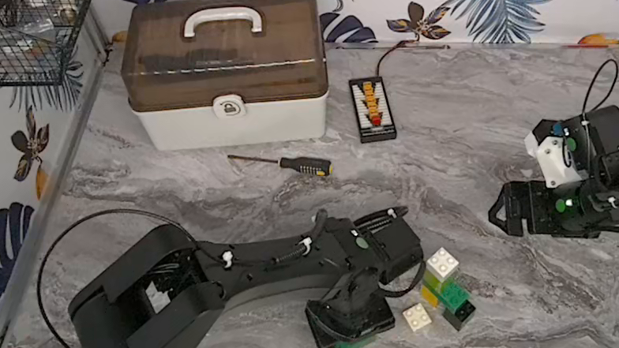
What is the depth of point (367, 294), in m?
0.67
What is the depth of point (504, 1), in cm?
118.0
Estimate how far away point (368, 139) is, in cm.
107.4
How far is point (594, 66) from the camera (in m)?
1.21
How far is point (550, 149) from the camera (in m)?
0.75
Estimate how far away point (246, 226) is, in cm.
97.9
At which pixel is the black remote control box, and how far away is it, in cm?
(374, 121), 109.2 cm
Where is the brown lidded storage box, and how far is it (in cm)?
(199, 72), 90.2 cm
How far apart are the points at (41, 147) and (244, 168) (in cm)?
37.0
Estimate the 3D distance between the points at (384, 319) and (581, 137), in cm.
34.5
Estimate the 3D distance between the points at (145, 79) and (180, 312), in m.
0.57
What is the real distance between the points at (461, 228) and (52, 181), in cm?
74.1
